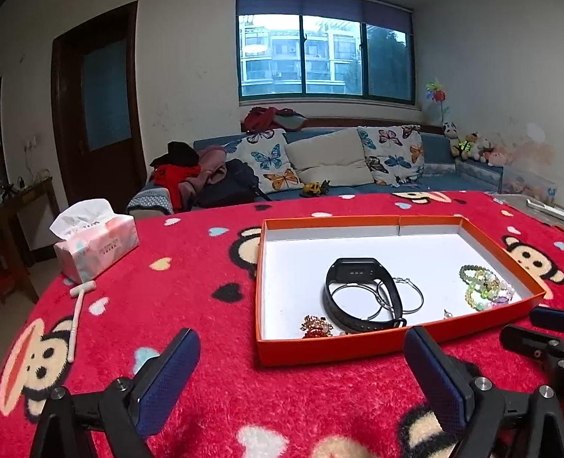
The estimated depth of the spot at pixel <325, 397> from the camera is 6 inches.
Measured from the camera, the closer of the spot at pixel <490, 318> and the spot at pixel <390, 120> is the spot at pixel <490, 318>.
Relative to the camera, the spot at pixel <415, 365> sits at a depth of 3 inches.
Judging by eye, the spot at pixel <312, 314> is 8 inches from the camera.
